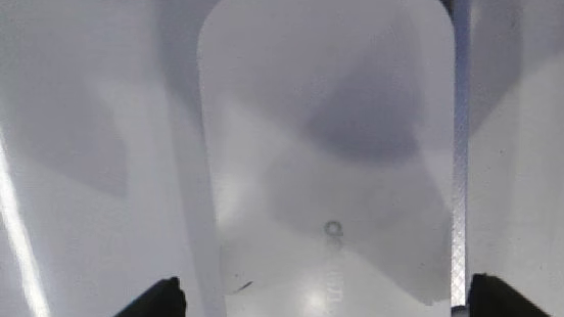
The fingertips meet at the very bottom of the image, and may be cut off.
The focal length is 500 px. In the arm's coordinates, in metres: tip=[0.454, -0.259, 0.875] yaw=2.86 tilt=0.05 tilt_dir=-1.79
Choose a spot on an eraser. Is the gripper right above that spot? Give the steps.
Eraser: at (328, 201)
Going straight down, the gripper lands at: (323, 281)
Offset right in the picture ≈ 0.001 m
Offset up in the picture ≈ 0.022 m
Picture right, in the arm's axes = (cos(yaw), sin(yaw)) = (cos(2.86), sin(2.86)) = (-0.961, 0.278)
Picture up, in the arm's axes = (-sin(yaw), cos(yaw)) = (-0.278, -0.961)
Move = offset right * picture right + offset up * picture up = 0.001 * (-0.961, 0.278) + 0.022 * (-0.278, -0.961) = (-0.007, -0.021) m
Target = tip + move = (0.454, -0.259) + (-0.007, -0.021) = (0.447, -0.280) m
Length of the move = sqrt((-0.007)^2 + (-0.021)^2) = 0.022 m
Lined up (within 0.02 m)? 0.022 >= 0.02, so no
